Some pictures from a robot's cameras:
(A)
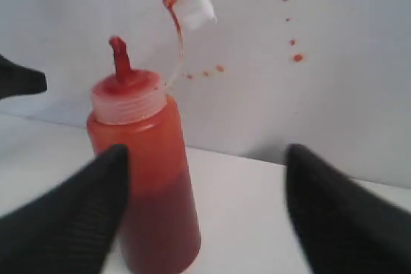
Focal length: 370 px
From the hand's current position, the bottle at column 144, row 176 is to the left.
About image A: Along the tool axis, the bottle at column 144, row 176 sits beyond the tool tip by 13 cm.
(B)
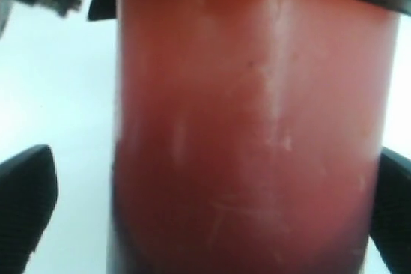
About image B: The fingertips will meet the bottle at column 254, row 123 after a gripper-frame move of 1 cm right, 4 cm up and 4 cm back.
